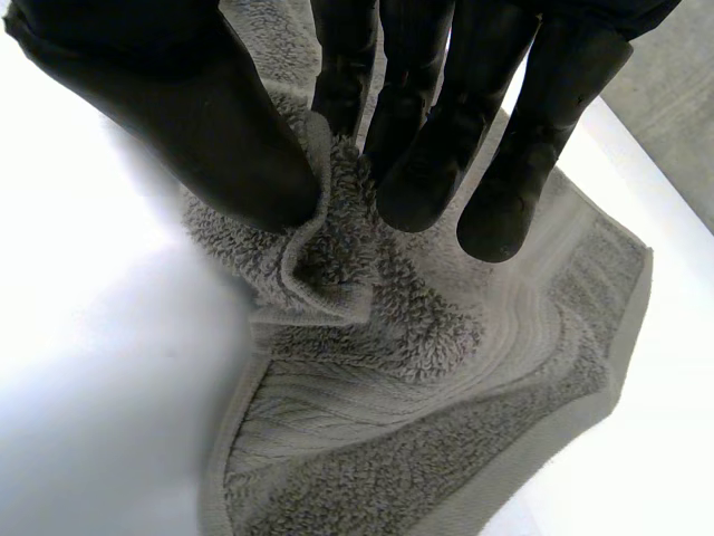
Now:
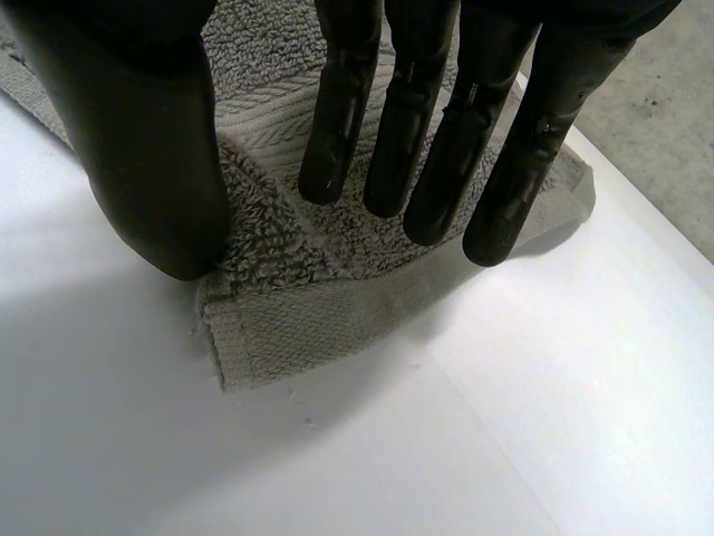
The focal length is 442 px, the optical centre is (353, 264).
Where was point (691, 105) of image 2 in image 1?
out of view
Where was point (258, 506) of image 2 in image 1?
out of view
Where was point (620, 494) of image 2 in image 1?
out of view
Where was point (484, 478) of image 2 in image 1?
out of view
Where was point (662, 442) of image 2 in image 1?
out of view
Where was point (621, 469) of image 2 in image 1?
out of view
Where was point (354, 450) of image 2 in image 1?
out of view
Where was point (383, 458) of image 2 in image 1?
out of view
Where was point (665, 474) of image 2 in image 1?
out of view
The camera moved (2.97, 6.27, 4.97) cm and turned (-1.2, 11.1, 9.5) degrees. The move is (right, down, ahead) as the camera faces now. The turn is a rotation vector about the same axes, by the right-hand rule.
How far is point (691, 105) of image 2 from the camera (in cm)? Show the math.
Same point in image 1: out of view, so can't triangulate
Depth ≈ 50.8 cm
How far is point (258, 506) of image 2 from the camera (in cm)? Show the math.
Same point in image 1: out of view, so can't triangulate
Depth ≈ 9.5 cm
